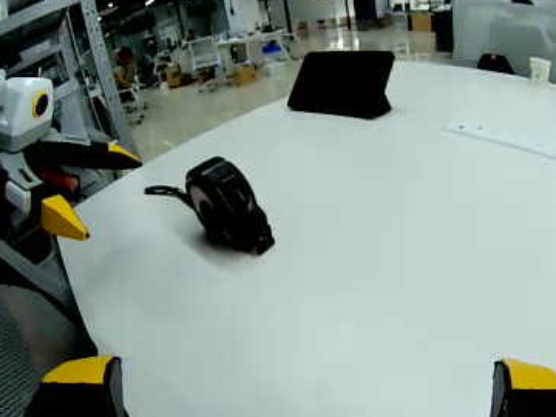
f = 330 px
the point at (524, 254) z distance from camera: 9.7 inches.
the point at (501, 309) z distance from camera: 8.2 inches.
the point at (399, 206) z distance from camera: 13.7 inches.
